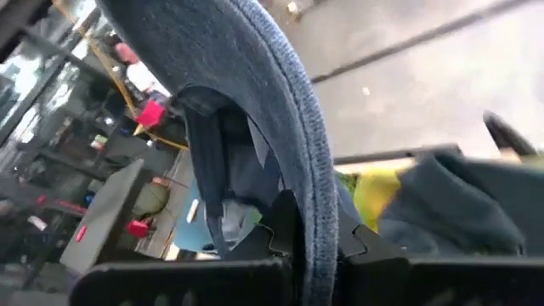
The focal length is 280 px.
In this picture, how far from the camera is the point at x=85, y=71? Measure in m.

3.30 metres

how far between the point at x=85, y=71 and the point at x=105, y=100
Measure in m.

0.39 metres

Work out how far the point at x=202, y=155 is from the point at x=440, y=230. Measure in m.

0.26 metres

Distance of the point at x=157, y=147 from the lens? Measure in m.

3.79 metres

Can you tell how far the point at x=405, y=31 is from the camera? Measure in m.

1.83 metres

